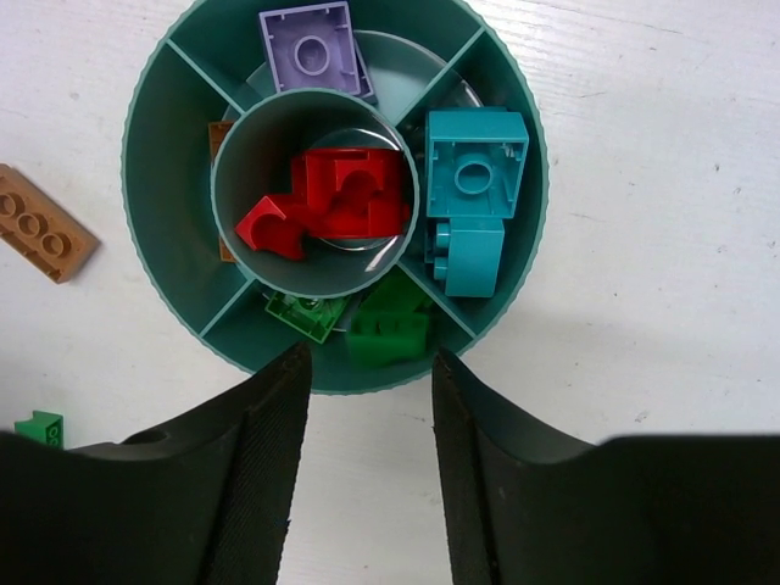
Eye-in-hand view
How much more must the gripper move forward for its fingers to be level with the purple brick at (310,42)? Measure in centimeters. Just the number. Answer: 10.1
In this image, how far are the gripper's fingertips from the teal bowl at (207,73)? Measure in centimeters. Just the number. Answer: 10.9
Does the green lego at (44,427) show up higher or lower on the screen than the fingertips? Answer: lower
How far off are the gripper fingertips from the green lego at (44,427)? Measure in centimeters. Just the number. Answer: 25.4
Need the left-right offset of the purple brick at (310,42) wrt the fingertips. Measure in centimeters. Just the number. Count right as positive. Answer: -2.4
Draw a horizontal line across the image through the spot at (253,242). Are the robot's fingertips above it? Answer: no
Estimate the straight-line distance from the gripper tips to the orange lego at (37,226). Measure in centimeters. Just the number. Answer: 23.2
